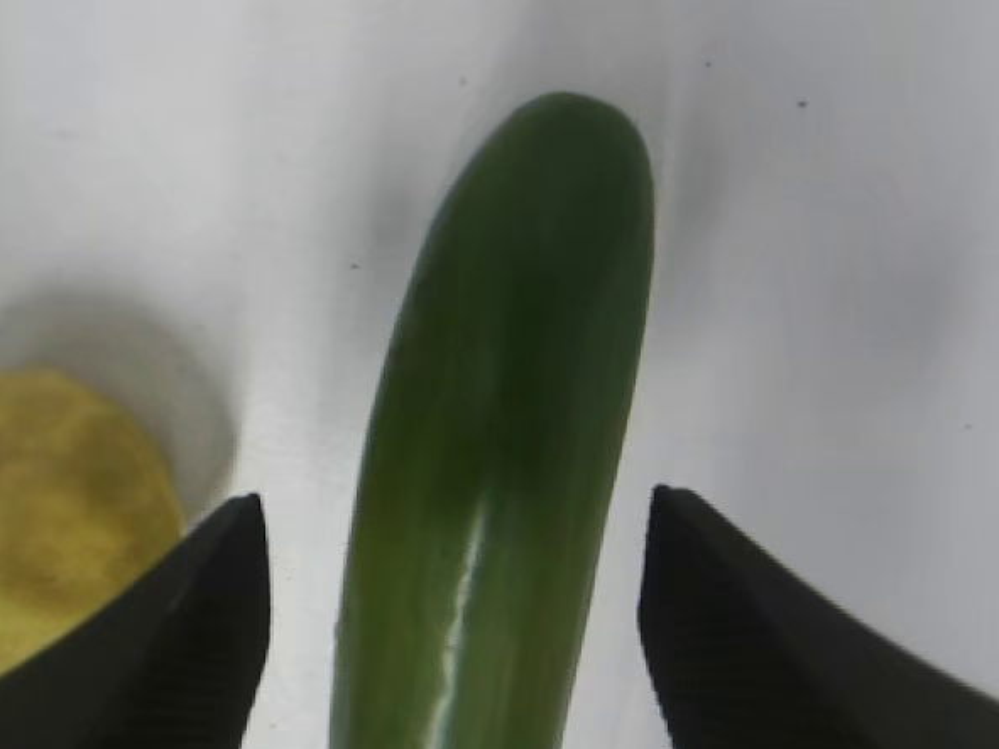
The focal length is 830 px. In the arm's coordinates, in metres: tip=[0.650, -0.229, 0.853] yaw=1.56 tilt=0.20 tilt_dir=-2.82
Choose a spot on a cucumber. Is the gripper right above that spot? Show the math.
Cucumber: pixel (499, 459)
Going straight down, the gripper lands at: (457, 511)
Offset right in the picture ≈ 0.006 m
Offset up in the picture ≈ 0.008 m
Picture right, in the arm's axes = (cos(yaw), sin(yaw)) = (cos(1.56), sin(1.56)) = (0.011, 1.000)
Picture up, in the arm's axes = (-sin(yaw), cos(yaw)) = (-1.000, 0.011)
Move = offset right × picture right + offset up × picture up = 0.006 × (0.011, 1.000) + 0.008 × (-1.000, 0.011) = (-0.008, 0.006) m
Goal = tip + move = (0.650, -0.229) + (-0.008, 0.006) = (0.642, -0.223) m
Length of the move = √((-0.008)² + 0.006²) = 0.010 m
Lined up (within 0.02 m)? 0.010 < 0.02, so yes
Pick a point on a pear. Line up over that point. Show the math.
Pear: pixel (29, 508)
Going straight down, the gripper lands at: (457, 511)
Offset right in the picture ≈ -0.066 m
Offset up in the picture ≈ 0.002 m
Picture right, in the arm's axes = (cos(yaw), sin(yaw)) = (cos(1.56), sin(1.56)) = (0.011, 1.000)
Picture up, in the arm's axes = (-sin(yaw), cos(yaw)) = (-1.000, 0.011)
Move = offset right × picture right + offset up × picture up = -0.066 × (0.011, 1.000) + 0.002 × (-1.000, 0.011) = (-0.003, -0.066) m
Goal = tip + move = (0.650, -0.229) + (-0.003, -0.066) = (0.647, -0.295) m
Length of the move = √((-0.003)² + (-0.066)²) = 0.066 m
Lined up already (within 0.02 m)? 0.066 ≥ 0.02, so no
